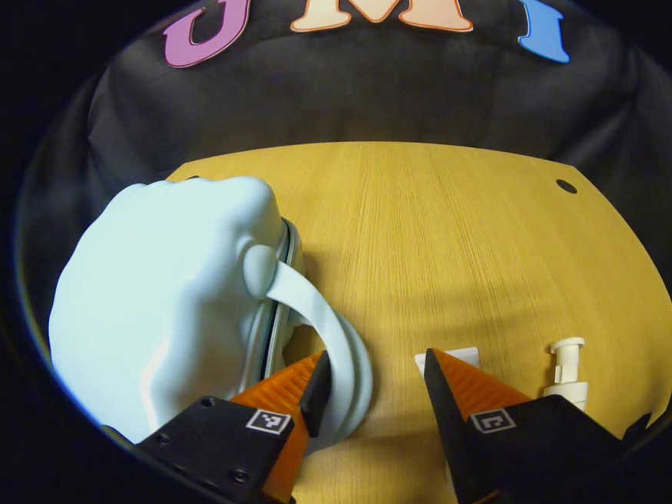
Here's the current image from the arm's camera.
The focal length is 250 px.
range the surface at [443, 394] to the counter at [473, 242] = 210 mm.
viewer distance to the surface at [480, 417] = 55 mm.
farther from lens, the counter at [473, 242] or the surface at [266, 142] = The surface at [266, 142].
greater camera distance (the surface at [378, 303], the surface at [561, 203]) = The surface at [561, 203].
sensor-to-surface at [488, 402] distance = 69 mm.
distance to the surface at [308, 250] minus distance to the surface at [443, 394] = 185 mm.
